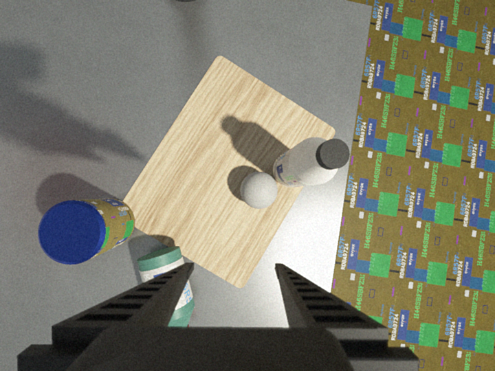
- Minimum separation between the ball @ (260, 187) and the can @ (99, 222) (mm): 167 mm
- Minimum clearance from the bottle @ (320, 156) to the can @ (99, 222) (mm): 229 mm
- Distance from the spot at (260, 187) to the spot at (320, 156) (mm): 131 mm
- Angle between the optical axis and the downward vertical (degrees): 5 deg
